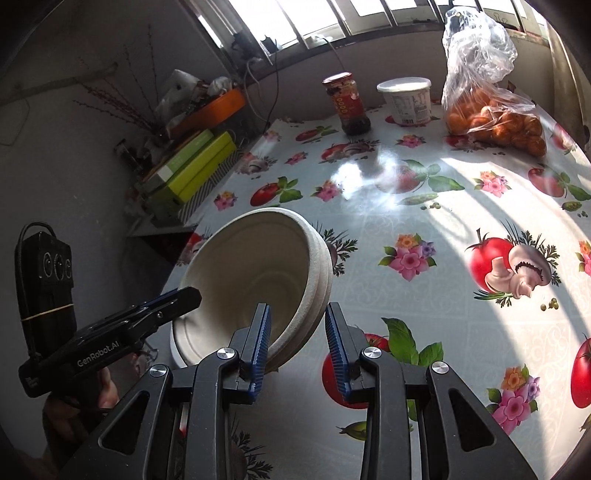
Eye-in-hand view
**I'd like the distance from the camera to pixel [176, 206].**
Estimated at 58.0 cm.

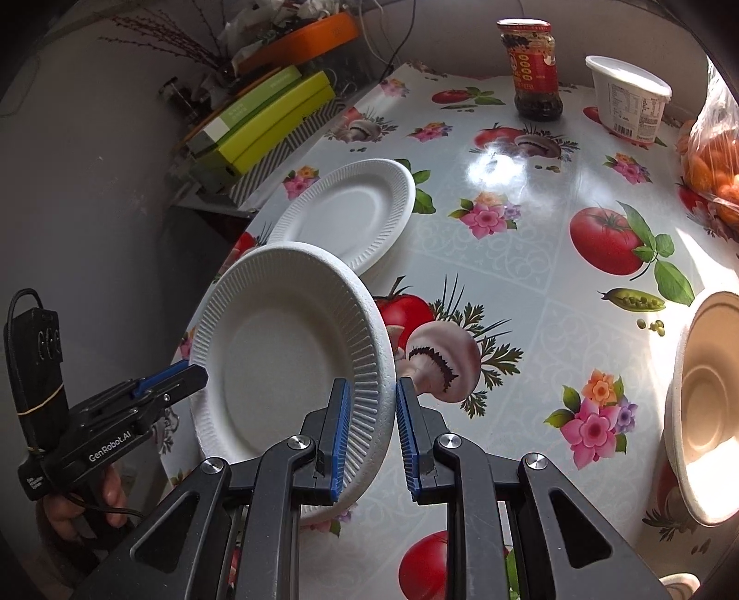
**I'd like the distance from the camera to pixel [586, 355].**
Estimated at 13.5 cm.

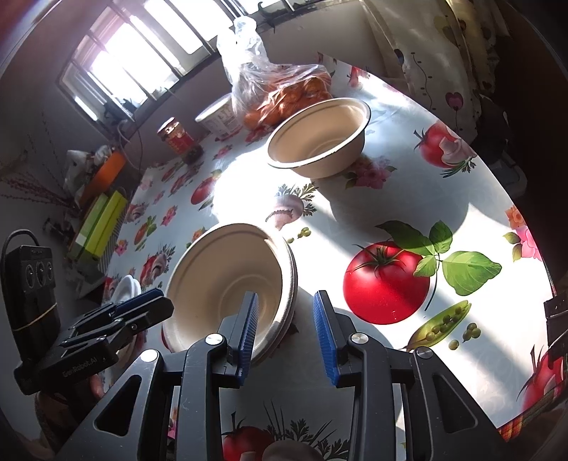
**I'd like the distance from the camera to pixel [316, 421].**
Estimated at 11.7 cm.

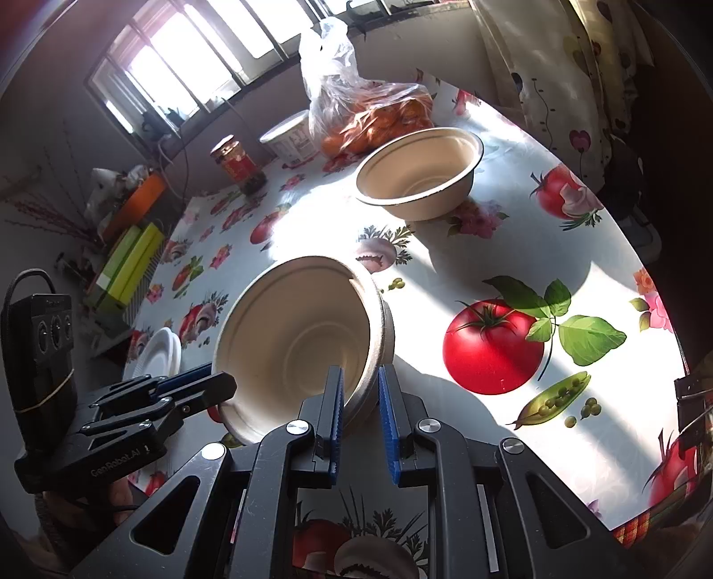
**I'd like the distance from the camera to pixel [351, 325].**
Estimated at 18.7 cm.

